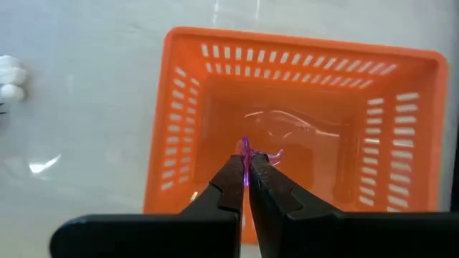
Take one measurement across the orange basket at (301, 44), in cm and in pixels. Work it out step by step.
Real size ≈ 15.2 cm
Edge pixels: (155, 118), (441, 142)
Apparent size = sqrt((441 - 155)^2 + (142 - 118)^2) = 287 px
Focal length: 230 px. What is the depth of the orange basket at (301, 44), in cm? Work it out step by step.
Distance from the camera = focal length * real size / apparent size = 230 * 15.2 / 287 = 12.2 cm
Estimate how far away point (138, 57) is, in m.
0.186
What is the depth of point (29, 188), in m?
0.185
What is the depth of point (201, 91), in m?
0.176
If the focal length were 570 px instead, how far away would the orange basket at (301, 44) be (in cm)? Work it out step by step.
Distance from the camera = focal length * real size / apparent size = 570 * 15.2 / 287 = 30.2 cm
